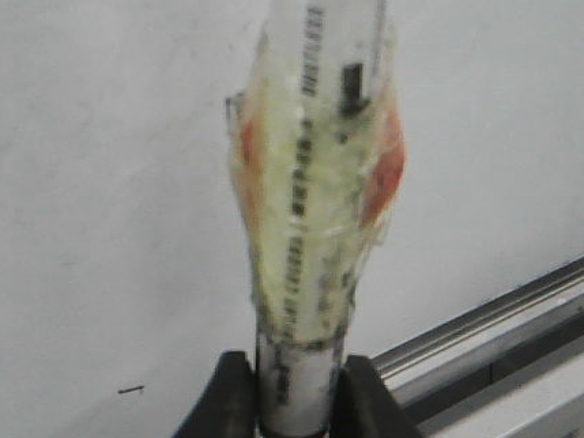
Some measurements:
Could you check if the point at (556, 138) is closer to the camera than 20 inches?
Yes.
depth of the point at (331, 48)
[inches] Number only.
3.2
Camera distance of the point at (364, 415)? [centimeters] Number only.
9.1
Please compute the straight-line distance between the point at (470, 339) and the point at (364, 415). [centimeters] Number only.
11.4
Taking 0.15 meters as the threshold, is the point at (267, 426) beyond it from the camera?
No.
